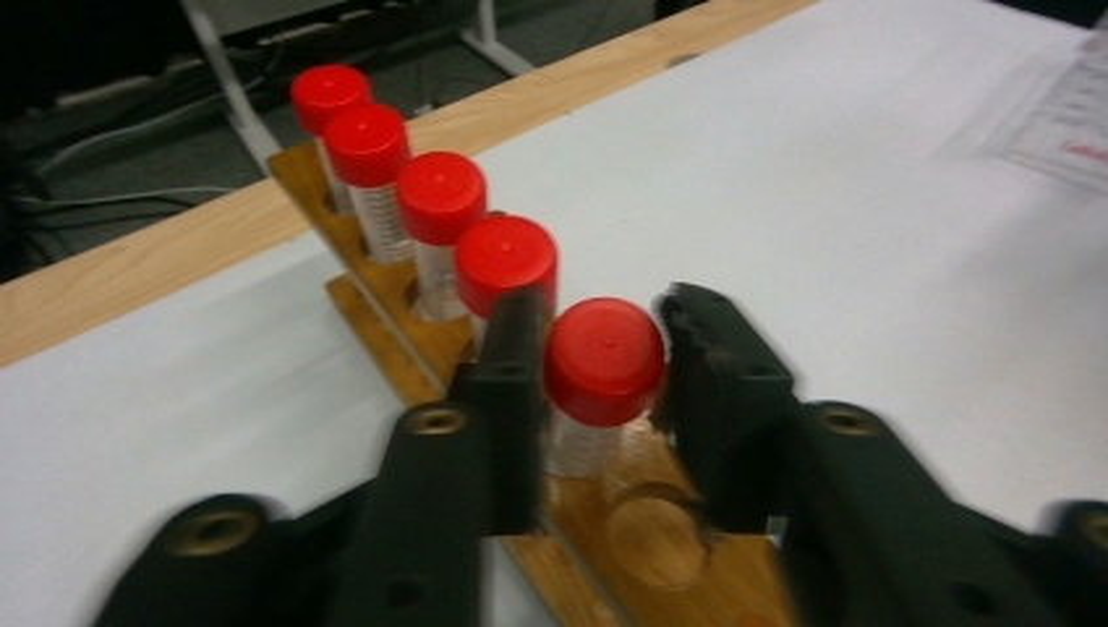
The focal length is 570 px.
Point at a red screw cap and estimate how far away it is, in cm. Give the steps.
Position in the image: (333, 84)
Edge pixels: (298, 113), (358, 71)
Size in pixels = √((358 − 298)² + (113 − 71)²) = 73 px
Actual size ≈ 2.1 cm
Depth = focal length × actual size / size in pixels = 570 × 2.1 / 73 = 16.4 cm
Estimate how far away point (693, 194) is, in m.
0.333
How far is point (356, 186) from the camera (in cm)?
14.7
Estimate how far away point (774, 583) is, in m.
0.115
